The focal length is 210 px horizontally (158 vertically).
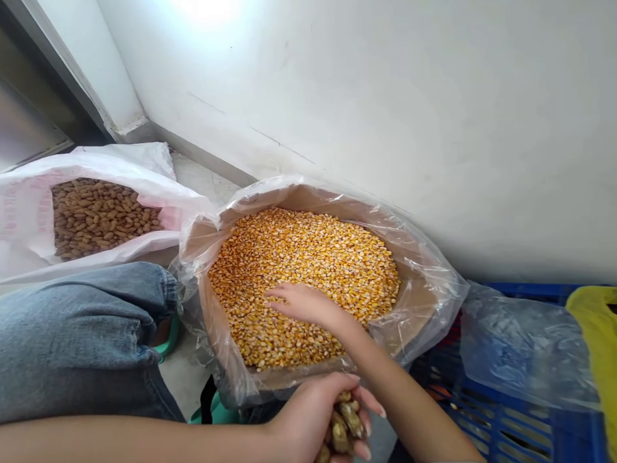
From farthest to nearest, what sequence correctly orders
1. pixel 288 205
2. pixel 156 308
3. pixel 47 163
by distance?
pixel 288 205, pixel 156 308, pixel 47 163

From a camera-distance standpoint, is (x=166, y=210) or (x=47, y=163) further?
(x=166, y=210)

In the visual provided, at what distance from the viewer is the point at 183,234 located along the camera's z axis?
0.32 metres

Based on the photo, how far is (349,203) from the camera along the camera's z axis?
48.0cm

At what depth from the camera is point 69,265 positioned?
0.28 meters

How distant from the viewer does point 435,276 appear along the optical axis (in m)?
0.50

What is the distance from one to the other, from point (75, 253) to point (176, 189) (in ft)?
1.09

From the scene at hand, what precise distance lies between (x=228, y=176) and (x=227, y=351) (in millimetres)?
636

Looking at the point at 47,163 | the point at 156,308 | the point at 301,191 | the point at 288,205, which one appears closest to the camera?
the point at 47,163

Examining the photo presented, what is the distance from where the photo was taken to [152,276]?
1.059 feet

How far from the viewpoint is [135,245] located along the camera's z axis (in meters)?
0.36

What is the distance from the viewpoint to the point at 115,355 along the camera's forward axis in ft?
0.48

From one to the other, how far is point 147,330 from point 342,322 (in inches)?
10.02

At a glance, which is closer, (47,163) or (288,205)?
(47,163)

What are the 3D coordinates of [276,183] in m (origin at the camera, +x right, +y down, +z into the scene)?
(-0.067, -0.131, 0.416)

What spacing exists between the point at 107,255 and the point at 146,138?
0.54 m

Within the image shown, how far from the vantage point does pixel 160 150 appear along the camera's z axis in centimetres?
55.3

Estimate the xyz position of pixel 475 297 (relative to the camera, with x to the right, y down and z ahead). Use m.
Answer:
(0.322, 0.177, 0.516)

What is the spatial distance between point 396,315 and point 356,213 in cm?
28.2

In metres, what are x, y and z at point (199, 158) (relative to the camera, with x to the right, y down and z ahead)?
(-0.366, -0.330, 0.633)

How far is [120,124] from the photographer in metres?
0.46

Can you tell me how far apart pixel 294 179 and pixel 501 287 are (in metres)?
0.55

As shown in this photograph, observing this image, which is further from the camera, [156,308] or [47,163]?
[156,308]
